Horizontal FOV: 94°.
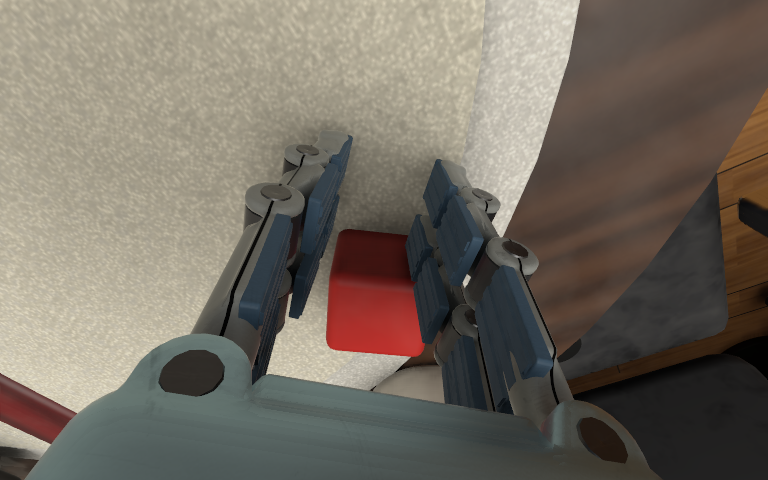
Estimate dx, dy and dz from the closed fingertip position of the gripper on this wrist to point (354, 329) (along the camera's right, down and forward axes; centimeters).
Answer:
(-1.3, 5.3, 2.8)

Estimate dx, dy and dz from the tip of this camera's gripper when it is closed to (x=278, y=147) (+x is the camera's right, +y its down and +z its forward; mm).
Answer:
(-48, -34, 20)

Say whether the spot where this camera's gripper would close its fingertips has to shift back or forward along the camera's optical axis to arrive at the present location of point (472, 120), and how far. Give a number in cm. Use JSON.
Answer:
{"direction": "forward", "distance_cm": 1.9}

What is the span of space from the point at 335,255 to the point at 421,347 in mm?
65

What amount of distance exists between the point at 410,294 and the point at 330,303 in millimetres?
38

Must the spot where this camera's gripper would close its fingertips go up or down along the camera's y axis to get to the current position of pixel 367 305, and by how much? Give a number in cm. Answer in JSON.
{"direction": "down", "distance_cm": 4.0}

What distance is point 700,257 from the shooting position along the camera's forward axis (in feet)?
1.53

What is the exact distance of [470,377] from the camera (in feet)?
0.32

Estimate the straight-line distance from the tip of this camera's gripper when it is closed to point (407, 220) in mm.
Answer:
44

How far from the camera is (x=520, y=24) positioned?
14.8 cm

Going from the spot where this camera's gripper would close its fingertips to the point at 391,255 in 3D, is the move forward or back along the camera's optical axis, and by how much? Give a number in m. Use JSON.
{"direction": "forward", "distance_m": 0.029}

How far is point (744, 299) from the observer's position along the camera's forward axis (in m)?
1.28

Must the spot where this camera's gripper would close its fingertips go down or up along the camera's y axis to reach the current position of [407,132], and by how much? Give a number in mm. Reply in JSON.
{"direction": "up", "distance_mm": 40}

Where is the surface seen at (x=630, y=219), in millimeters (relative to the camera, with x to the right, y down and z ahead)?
(138, -11, 202)

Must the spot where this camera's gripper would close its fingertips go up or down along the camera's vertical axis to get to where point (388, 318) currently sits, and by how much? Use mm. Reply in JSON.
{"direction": "down", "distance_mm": 47}

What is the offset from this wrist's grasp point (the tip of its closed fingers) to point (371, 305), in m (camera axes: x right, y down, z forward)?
(-0.004, 0.040, 0.019)

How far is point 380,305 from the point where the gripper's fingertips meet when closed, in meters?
0.04

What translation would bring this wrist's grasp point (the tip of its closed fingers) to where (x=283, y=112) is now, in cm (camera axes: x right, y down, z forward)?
(-4.3, -4.7, 1.2)

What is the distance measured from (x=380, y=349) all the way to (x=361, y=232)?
0.200 feet

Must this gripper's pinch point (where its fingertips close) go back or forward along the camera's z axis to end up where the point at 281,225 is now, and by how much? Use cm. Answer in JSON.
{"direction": "back", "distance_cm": 6.5}
